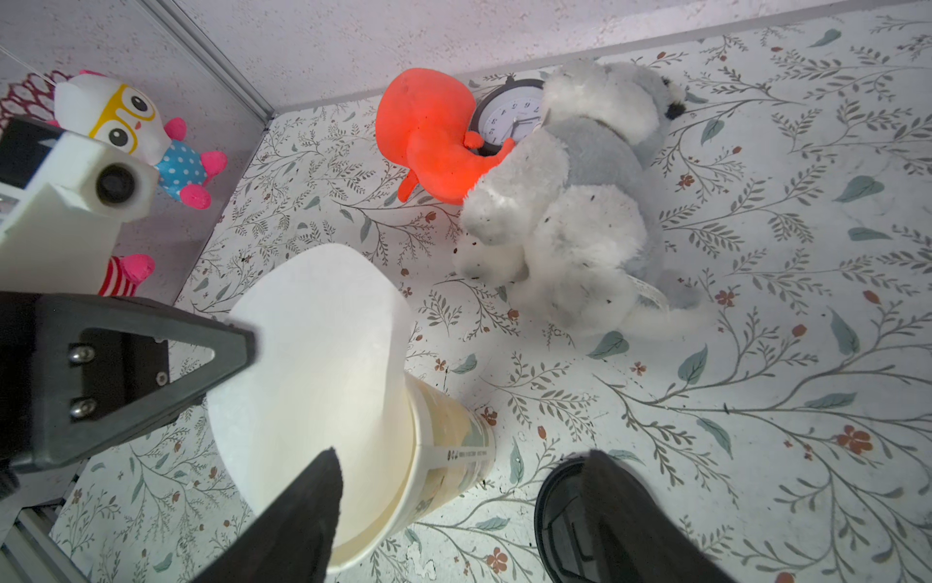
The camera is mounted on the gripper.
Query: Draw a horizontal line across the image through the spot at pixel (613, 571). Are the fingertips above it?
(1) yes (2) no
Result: 1
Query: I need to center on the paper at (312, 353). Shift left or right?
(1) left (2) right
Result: 1
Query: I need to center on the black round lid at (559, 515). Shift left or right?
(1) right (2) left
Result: 1
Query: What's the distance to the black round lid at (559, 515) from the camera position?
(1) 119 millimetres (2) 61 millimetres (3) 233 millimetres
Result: 3
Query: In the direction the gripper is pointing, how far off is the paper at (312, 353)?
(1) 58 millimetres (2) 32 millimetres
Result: 1
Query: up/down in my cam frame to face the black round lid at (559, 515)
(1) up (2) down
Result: 2
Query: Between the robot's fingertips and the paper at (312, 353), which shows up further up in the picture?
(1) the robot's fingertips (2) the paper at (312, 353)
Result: 2
